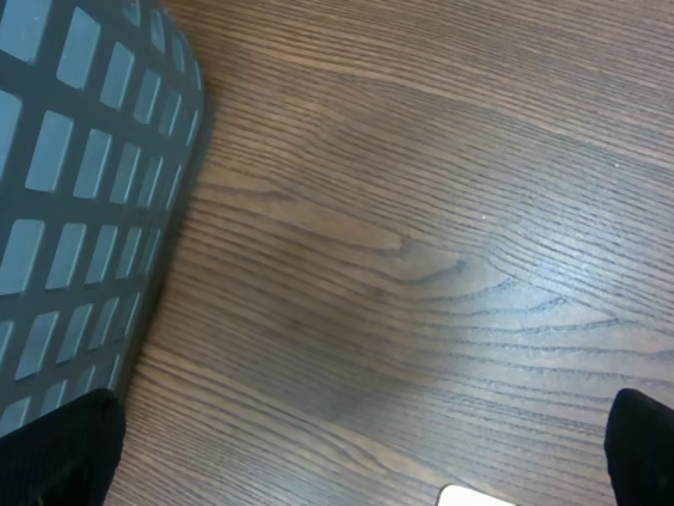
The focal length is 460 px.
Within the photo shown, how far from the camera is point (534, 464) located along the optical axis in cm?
26.3

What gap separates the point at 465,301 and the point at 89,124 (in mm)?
210

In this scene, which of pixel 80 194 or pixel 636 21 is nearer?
pixel 80 194

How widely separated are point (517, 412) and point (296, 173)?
198mm

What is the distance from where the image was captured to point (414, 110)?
0.913ft

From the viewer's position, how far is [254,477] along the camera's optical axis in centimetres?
29.0

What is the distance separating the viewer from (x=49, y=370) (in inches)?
7.60

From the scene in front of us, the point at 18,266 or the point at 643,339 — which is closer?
the point at 18,266

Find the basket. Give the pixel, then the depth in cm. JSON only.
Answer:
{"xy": [32, 211], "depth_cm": 15.5}

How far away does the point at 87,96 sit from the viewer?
0.537ft

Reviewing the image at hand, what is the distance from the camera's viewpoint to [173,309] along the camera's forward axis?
30.0 cm

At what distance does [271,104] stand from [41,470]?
25.4 centimetres

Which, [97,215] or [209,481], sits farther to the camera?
[209,481]

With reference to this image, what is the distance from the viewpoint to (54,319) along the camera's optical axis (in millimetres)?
184

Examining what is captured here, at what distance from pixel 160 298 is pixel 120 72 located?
6.36 inches

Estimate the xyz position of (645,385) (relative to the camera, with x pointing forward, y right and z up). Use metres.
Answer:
(0.254, 0.179, -0.077)

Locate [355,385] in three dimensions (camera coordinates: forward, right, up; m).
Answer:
(0.281, 0.012, -0.082)

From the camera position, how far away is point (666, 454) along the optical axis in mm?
69
